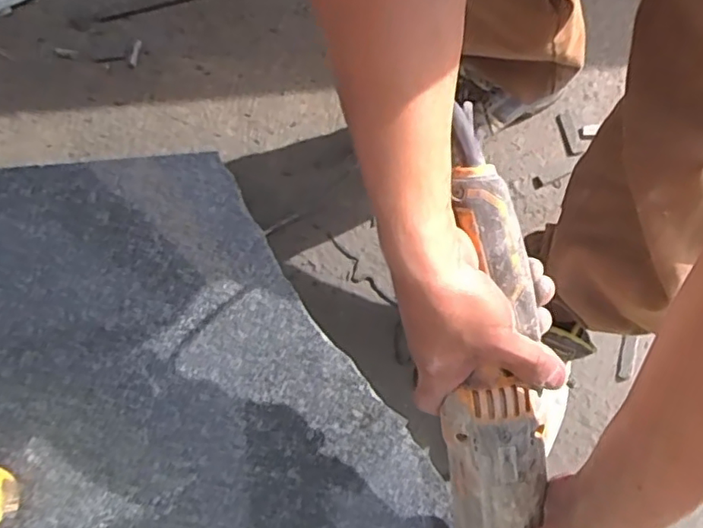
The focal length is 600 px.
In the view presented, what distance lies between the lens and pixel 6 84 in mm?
912

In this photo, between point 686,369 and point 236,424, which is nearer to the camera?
point 686,369

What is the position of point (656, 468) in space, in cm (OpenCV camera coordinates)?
(14.5, 9.7, 27.5)

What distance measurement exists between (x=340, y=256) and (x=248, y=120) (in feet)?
0.821

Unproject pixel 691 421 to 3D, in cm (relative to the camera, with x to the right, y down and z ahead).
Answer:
(14.9, 6.9, 25.4)

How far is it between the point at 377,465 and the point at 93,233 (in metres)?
0.333

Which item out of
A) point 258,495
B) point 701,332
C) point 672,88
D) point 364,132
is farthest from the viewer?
point 258,495

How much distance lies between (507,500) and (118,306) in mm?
367

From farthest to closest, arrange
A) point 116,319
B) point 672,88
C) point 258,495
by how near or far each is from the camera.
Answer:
point 116,319, point 258,495, point 672,88

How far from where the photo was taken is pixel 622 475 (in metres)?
0.296

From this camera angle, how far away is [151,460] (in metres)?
0.495

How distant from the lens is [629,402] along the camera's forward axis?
0.995ft

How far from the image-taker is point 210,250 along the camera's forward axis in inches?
21.80

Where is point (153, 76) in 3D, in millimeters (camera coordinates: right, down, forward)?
(-295, -279, 909)

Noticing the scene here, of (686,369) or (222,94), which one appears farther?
(222,94)

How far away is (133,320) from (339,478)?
0.227 meters

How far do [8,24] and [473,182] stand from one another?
901mm

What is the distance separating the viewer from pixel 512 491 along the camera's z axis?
35.8cm

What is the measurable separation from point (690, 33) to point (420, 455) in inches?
14.70

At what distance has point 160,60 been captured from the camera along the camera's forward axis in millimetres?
917

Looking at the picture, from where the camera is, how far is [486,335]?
12.81 inches

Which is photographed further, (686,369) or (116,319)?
(116,319)

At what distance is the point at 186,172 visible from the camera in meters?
0.579
